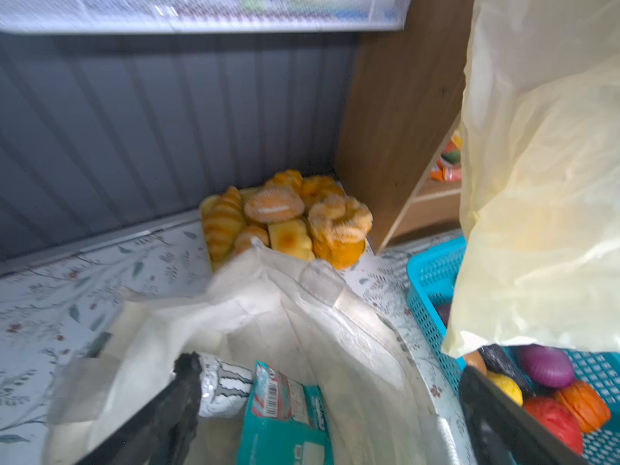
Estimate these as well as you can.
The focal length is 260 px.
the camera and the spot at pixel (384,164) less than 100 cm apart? Yes
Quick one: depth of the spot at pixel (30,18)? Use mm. It's 199 mm away.
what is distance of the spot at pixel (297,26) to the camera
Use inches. Around 10.6 in.
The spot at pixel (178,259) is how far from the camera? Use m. About 0.499 m from the camera.
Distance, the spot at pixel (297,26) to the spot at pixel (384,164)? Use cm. The distance is about 24.7 cm.
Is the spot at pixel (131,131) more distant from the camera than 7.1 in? Yes
